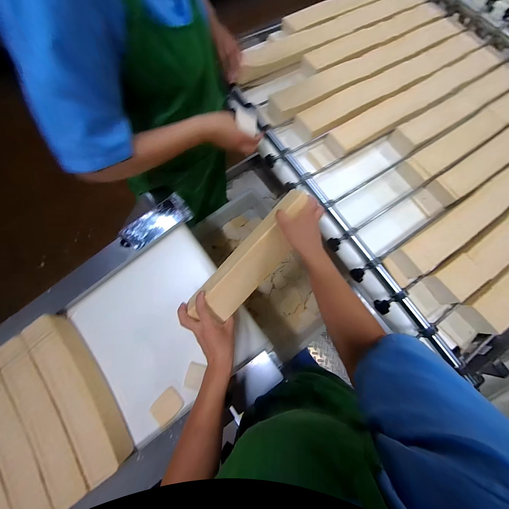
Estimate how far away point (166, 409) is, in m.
0.519
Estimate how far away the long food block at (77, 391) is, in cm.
50.5
